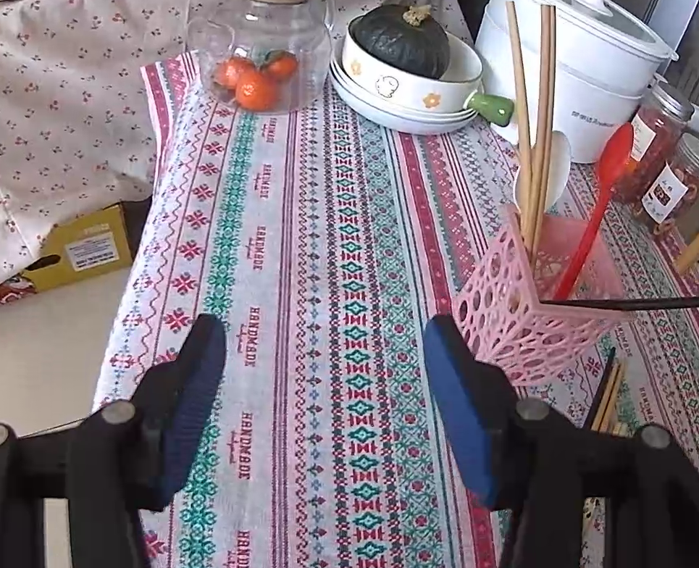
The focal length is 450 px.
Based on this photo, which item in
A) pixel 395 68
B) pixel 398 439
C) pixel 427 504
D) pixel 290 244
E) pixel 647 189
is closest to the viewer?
pixel 427 504

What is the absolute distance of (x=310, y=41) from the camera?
38.2 centimetres

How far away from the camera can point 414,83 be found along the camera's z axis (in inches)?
14.46

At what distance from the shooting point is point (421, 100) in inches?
15.06

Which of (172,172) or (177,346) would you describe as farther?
(172,172)

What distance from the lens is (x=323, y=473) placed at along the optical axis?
0.771 ft

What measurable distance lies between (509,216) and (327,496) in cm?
18.7

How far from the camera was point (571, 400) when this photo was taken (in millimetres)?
292

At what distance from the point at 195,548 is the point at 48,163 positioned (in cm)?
51.0

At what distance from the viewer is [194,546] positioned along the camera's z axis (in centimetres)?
19.4

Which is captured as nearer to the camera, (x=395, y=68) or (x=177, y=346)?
(x=177, y=346)

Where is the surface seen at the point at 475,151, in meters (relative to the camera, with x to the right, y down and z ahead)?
(0.134, -0.135, 0.441)

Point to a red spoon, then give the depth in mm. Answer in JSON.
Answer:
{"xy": [603, 198], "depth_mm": 247}

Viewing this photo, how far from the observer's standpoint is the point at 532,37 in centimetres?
37.0

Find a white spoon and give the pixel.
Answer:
[555,170]

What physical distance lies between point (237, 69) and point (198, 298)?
0.760ft

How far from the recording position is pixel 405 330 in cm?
30.3

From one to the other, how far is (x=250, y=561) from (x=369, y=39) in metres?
0.42

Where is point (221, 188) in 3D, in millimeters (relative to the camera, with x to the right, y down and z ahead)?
(-102, -75, 336)
